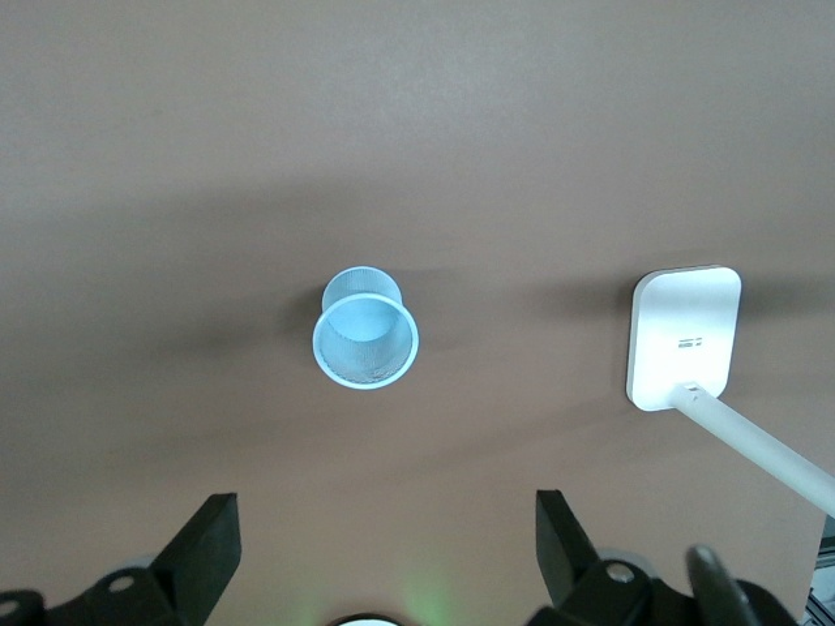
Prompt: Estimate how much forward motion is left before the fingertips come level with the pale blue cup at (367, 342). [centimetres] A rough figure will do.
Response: 36cm

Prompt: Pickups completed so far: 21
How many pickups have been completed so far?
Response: 21 pickups have been completed so far.

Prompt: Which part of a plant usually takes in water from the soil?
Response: The roots

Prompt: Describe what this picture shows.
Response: A pale blue mesh cup and a white rounded base with a white pole attached sit on a plain surface, with two dark gripper fingers at the bottom of the view.

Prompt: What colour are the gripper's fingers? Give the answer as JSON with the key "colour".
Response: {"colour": "black"}

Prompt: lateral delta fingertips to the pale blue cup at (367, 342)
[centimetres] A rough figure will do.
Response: Left 4cm

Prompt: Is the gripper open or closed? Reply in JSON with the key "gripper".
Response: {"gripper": "open"}

